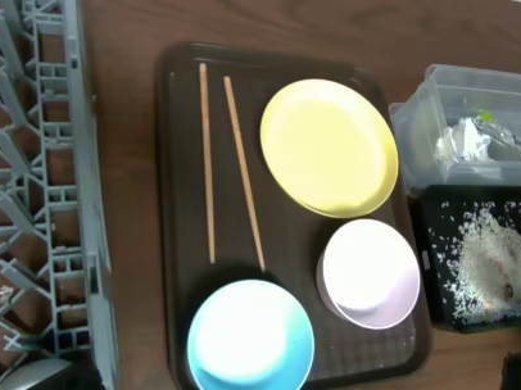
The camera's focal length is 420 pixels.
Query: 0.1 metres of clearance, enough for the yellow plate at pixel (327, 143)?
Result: No
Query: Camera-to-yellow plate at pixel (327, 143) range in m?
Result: 0.527
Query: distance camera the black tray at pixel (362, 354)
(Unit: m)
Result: 0.471
